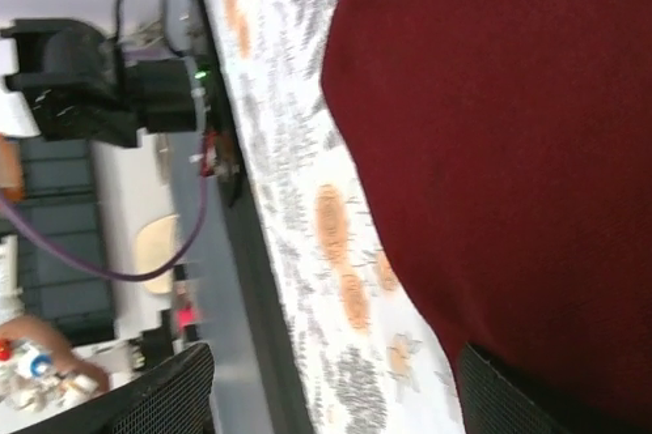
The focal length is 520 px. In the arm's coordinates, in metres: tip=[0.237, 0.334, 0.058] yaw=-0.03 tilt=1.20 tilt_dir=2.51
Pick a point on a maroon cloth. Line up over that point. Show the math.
Maroon cloth: pixel (546, 124)
Going straight down, the gripper lands at: (433, 334)
Error right in the image ≈ 0.042 m
Error up in the image ≈ 0.063 m
Image right, in the arm's axes = (cos(yaw), sin(yaw)) = (cos(-0.03), sin(-0.03)) = (1.000, -0.030)
Image up, in the arm's axes = (-sin(yaw), cos(yaw)) = (0.030, 1.000)
Move = error right · image right + error up · image up = 0.042 · (1.000, -0.030) + 0.063 · (0.030, 1.000) = (0.044, 0.062) m
Target = tip + move = (0.237, 0.334) + (0.044, 0.062) = (0.281, 0.396) m
Length of the move = √(0.044² + 0.062²) = 0.076 m
Lined up before the move (within 0.02 m)? 0.076 ≥ 0.02, so no
